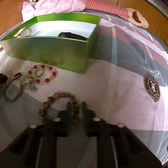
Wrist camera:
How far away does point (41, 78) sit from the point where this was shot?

I'd say 14.0 cm.

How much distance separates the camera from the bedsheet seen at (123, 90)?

14.5 cm, roughly.

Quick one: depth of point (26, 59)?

15.6 cm.

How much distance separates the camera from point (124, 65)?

I'd say 17.8 cm.

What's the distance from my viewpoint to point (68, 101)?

12.5 cm, roughly.

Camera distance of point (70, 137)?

Somewhere near 9.7 cm.

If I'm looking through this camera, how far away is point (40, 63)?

Close to 15.7 cm.

